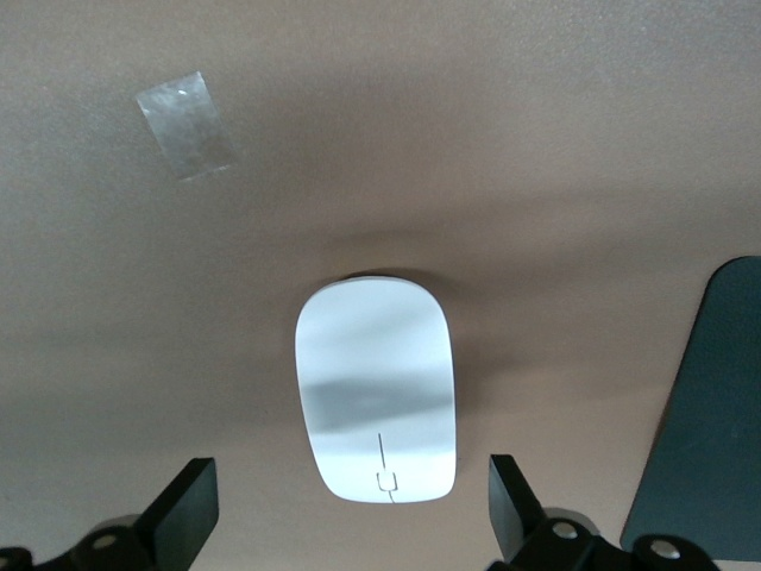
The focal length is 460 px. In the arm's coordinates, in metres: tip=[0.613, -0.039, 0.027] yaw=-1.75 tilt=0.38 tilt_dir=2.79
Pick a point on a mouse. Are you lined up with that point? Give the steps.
Mouse: pixel (377, 405)
Where the gripper would land: (360, 428)
Offset right in the picture ≈ 0.007 m
Offset up in the picture ≈ 0.011 m
Picture right, in the arm's axes = (cos(yaw), sin(yaw)) = (cos(-1.75), sin(-1.75)) = (-0.178, -0.984)
Picture up, in the arm's axes = (-sin(yaw), cos(yaw)) = (0.984, -0.178)
Move = offset right · picture right + offset up · picture up = 0.007 · (-0.178, -0.984) + 0.011 · (0.984, -0.178) = (0.010, -0.009) m
Target = tip + move = (0.613, -0.039) + (0.010, -0.009) = (0.623, -0.048) m
Distance to move = √(0.010² + (-0.009)²) = 0.013 m
Lined up (within 0.02 m)? 0.013 < 0.02, so yes
